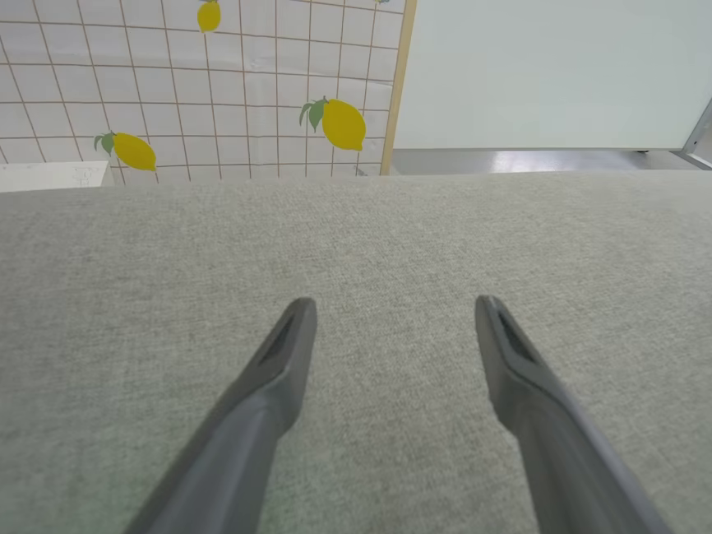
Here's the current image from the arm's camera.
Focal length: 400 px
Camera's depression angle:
35 deg
